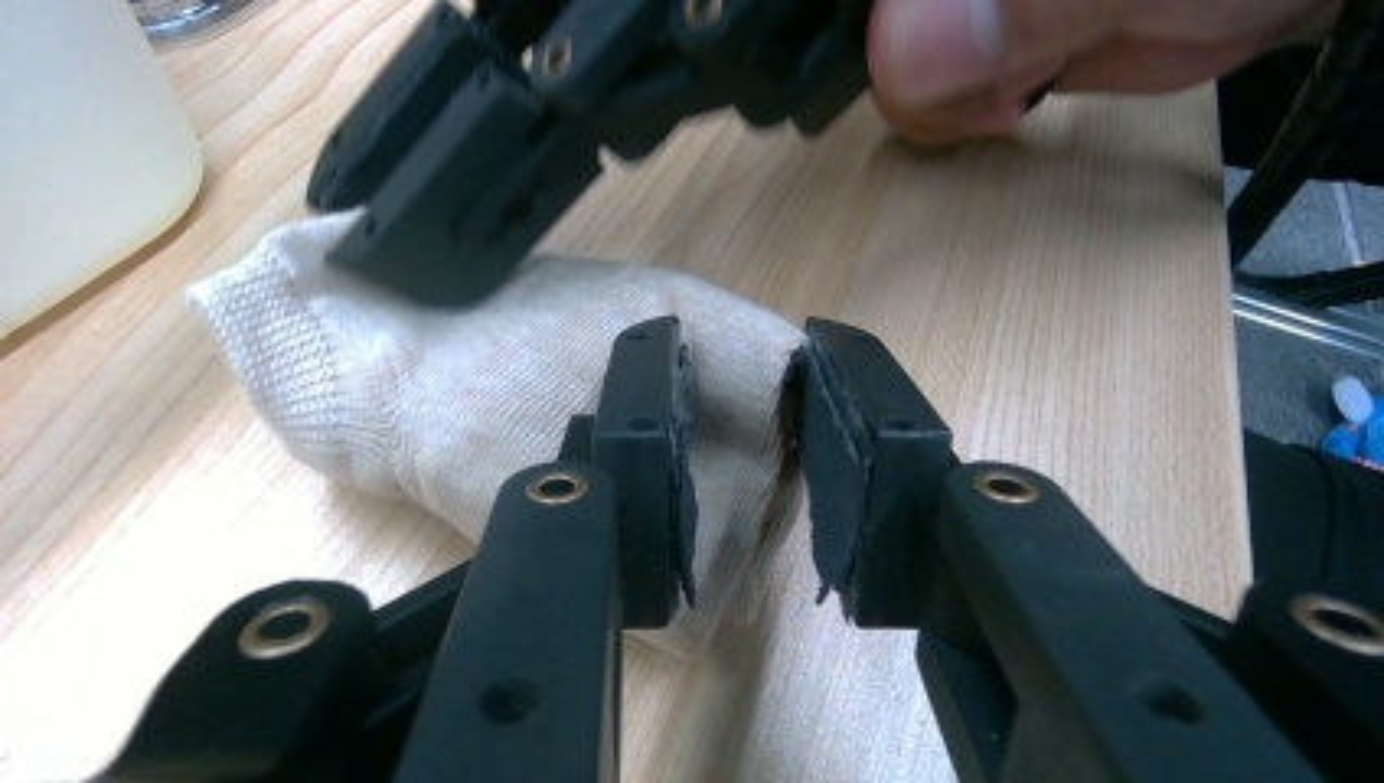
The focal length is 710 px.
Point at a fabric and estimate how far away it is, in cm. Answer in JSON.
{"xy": [419, 399], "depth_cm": 9.7}
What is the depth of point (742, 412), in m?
0.102
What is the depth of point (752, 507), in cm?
10.2
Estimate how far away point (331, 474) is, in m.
0.105
